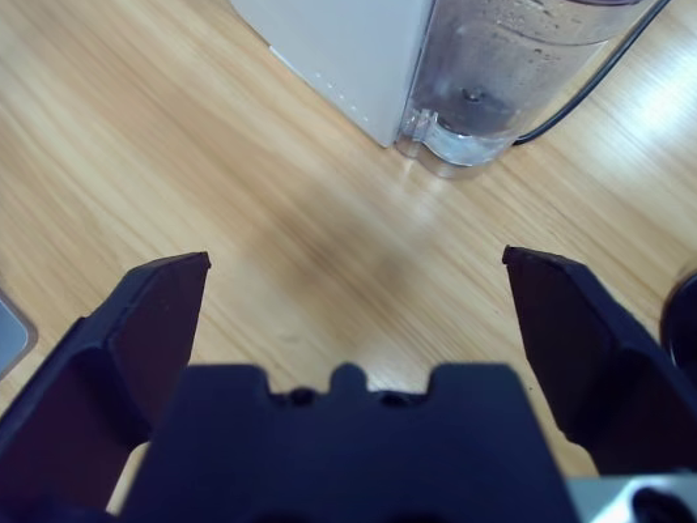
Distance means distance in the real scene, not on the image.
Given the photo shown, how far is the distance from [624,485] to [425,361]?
22.8 centimetres

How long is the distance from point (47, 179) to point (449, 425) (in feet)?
1.128

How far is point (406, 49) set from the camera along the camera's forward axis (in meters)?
0.192

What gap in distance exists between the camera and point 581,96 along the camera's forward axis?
0.992 feet

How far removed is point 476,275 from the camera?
0.918 ft

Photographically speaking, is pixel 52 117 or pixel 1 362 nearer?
pixel 1 362

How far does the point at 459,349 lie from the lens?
27.0 centimetres

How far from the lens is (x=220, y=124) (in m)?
0.297

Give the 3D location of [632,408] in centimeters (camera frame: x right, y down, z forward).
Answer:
(5.4, 2.8, 7.3)

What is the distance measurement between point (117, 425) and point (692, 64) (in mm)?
448

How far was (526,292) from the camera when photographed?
0.108 m

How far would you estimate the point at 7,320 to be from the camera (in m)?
0.259

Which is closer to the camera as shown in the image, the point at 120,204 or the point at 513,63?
the point at 513,63

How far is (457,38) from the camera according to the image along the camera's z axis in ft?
0.564

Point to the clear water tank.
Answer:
(532, 59)

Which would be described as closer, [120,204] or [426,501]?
[426,501]

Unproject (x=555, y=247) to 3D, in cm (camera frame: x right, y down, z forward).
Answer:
(15.1, -1.0, 28.4)

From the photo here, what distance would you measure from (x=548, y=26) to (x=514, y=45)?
0.016 m
